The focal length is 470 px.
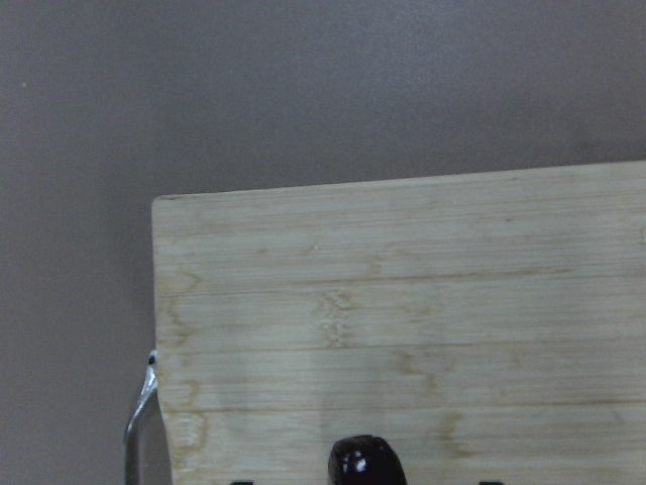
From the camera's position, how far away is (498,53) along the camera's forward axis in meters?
0.195

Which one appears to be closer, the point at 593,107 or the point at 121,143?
the point at 593,107

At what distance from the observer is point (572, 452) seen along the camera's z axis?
16.2cm

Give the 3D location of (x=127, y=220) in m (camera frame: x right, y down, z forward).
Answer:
(-0.087, -0.009, 0.207)

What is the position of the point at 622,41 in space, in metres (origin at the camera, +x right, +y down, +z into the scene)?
(0.122, -0.081, 0.190)

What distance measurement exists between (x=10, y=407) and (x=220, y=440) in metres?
0.106

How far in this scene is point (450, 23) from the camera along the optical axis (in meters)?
0.198

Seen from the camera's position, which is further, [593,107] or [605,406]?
[593,107]

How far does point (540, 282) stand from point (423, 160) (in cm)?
6.6

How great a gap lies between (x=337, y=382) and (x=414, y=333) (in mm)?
33

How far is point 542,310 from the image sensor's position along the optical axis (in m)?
0.167

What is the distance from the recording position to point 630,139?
18.7cm

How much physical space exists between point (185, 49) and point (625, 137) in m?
0.190

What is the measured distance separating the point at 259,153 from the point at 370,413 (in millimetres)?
115

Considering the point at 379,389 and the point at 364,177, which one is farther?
the point at 364,177

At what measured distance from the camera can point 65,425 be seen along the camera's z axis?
204 mm

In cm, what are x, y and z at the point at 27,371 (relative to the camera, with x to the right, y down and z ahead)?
(-13.2, 5.8, 20.8)

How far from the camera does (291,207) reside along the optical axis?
0.180 metres

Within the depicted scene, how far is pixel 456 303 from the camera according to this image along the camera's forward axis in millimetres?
170

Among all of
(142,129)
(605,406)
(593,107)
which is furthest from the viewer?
(142,129)

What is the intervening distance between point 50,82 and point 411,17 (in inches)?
6.55

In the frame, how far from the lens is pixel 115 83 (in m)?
0.212

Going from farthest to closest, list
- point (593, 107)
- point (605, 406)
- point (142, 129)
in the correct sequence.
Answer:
point (142, 129), point (593, 107), point (605, 406)
